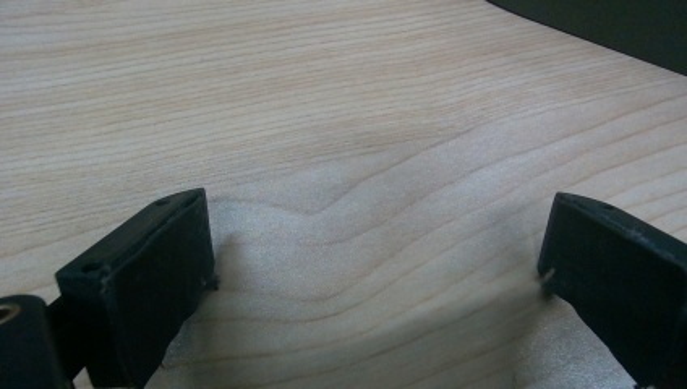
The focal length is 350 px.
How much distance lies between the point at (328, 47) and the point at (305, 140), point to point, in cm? It comes to 5.1cm.
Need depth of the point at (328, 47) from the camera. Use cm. That's 16.4cm.
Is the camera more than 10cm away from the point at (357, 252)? yep
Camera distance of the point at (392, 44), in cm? I'd say 16.7cm.
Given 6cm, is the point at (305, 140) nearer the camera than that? nope
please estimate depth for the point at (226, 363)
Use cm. Its depth is about 11.2cm.
